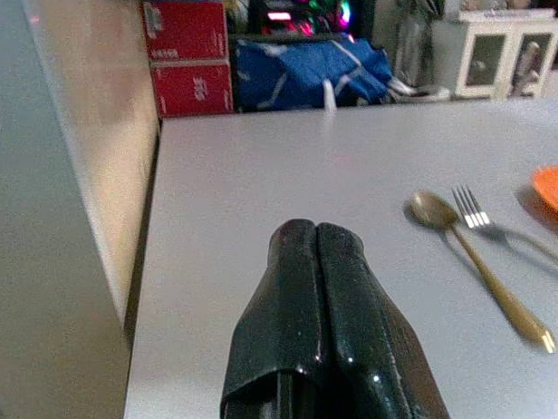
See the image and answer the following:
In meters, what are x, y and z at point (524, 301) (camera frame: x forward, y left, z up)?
(0.250, -0.169, -0.063)

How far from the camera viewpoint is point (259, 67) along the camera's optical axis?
77.9 centimetres

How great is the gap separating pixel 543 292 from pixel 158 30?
710mm

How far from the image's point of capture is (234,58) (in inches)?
31.42

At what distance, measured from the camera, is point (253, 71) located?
2.584 ft

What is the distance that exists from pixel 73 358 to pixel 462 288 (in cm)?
26.5

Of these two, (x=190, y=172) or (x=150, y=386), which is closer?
(x=150, y=386)

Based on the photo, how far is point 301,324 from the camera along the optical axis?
0.061 metres

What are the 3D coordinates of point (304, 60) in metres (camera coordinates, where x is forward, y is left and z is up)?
(0.769, -0.054, 0.311)

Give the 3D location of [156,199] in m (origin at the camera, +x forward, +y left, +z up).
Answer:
(0.401, 0.133, 0.010)

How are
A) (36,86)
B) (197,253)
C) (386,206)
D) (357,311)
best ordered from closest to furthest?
1. (357,311)
2. (36,86)
3. (197,253)
4. (386,206)

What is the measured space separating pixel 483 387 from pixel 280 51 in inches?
28.34

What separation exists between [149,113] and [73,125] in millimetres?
430

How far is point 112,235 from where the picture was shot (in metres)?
0.244

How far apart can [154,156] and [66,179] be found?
0.397 m

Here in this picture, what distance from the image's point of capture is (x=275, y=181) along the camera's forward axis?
1.456ft

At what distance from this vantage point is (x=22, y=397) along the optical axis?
0.760ft

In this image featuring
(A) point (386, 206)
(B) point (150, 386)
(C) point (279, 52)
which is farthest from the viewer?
(C) point (279, 52)

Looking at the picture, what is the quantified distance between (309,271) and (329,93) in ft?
2.484

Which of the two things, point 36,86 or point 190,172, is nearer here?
point 36,86

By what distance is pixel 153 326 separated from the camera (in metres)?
0.237

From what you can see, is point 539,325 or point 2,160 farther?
point 539,325

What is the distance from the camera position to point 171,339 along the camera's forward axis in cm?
22.5
